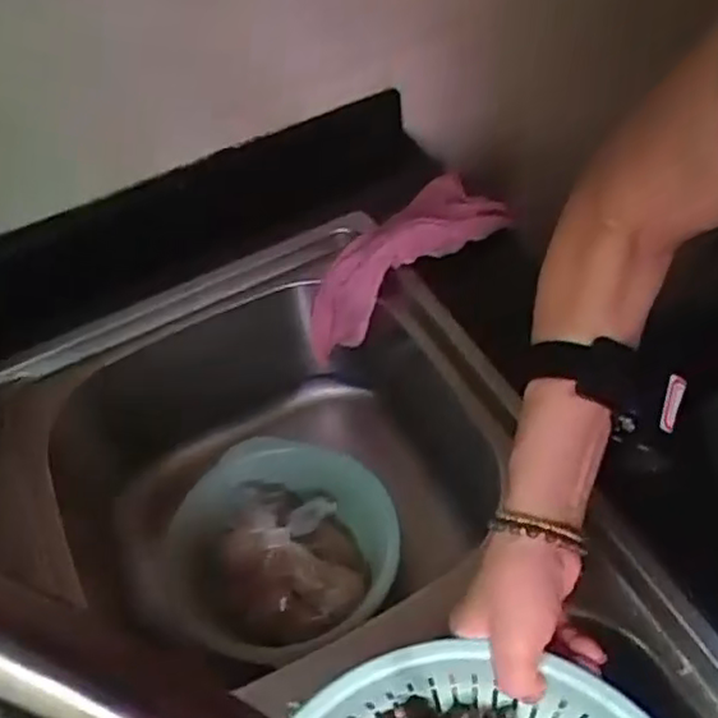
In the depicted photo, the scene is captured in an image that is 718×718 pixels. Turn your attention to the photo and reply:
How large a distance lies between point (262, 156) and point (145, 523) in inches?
14.78

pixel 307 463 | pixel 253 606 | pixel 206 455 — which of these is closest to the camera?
pixel 253 606

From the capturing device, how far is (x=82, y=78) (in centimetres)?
81.0

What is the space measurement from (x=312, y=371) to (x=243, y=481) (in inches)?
5.55

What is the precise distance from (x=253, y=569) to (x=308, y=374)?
212 millimetres

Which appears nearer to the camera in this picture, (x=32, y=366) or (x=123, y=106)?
(x=32, y=366)

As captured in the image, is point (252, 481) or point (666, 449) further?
point (252, 481)

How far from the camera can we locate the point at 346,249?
0.68m

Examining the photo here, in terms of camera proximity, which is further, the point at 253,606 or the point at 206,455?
the point at 206,455

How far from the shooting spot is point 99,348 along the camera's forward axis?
65.5 cm

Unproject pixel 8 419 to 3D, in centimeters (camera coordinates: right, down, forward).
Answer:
(-28.7, 5.0, 62.0)

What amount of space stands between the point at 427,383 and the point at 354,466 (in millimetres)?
134

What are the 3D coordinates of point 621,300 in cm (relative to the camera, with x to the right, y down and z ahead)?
(14.6, -3.2, 42.2)

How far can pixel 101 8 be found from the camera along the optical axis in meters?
0.66

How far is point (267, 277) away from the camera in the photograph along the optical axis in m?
0.69

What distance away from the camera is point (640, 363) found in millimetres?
445

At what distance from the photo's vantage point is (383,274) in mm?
655

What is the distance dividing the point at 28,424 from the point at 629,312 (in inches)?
18.74

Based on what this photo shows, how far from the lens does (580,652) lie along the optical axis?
1.374 ft

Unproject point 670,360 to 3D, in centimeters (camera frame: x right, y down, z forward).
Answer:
(18.4, 0.1, 44.9)

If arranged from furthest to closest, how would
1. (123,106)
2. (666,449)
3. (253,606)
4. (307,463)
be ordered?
(123,106), (307,463), (253,606), (666,449)

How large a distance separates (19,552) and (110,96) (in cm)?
49.5

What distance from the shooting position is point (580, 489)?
419mm
